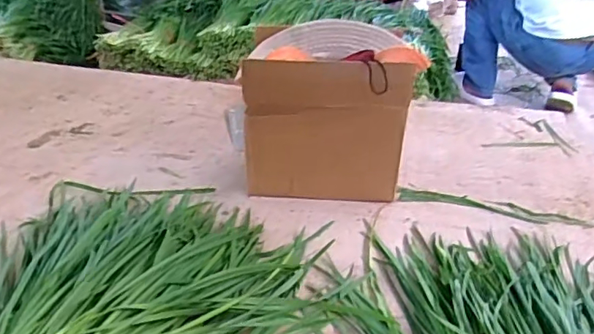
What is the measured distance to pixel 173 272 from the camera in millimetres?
581

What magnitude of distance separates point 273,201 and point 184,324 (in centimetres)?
29.6

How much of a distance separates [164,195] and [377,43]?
395 mm

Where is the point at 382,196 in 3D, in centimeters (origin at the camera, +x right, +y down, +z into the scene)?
(12.8, 4.4, 78.9)

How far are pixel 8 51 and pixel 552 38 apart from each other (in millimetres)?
1863

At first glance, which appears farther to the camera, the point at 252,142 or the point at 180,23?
the point at 180,23

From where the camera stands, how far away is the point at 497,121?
1037 mm

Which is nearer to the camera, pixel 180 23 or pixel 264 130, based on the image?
pixel 264 130

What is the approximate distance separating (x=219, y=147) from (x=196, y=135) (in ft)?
0.209

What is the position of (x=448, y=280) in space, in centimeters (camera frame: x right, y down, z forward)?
(18.0, 13.5, 62.9)

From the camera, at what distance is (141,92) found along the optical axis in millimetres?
1137

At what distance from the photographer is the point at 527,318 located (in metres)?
0.569

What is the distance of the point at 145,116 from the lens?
102.7 centimetres

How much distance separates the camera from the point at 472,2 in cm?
196.4

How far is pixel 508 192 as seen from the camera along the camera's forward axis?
32.65 inches

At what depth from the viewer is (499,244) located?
28.35 inches

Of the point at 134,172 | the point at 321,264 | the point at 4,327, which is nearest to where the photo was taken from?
the point at 4,327

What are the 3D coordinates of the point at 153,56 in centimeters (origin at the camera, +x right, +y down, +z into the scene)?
(-46.6, -35.9, 171.3)

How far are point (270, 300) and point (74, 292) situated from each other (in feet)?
0.681

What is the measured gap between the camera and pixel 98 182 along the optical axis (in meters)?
0.836

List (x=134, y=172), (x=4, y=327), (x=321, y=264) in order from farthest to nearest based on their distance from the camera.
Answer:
(x=134, y=172)
(x=321, y=264)
(x=4, y=327)

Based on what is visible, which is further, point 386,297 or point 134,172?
point 134,172

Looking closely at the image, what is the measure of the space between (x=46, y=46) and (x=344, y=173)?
169.7cm
